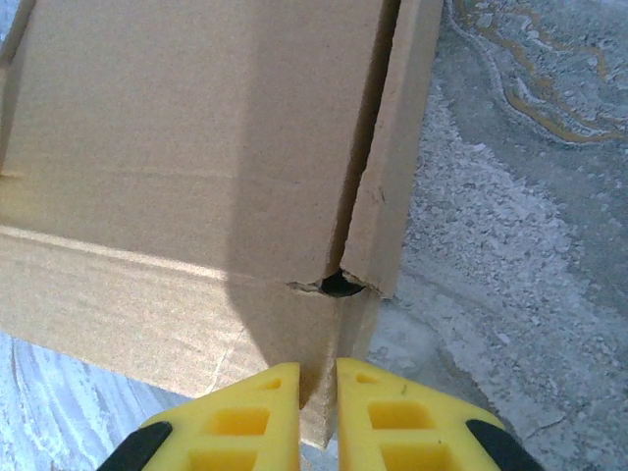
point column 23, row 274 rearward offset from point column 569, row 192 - 4 centimeters
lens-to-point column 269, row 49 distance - 11 centimeters
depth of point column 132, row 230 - 12 centimeters
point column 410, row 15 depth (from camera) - 9 centimeters
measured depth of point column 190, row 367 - 11 centimeters
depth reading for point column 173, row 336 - 11 centimeters
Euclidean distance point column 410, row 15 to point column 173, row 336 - 11 centimeters
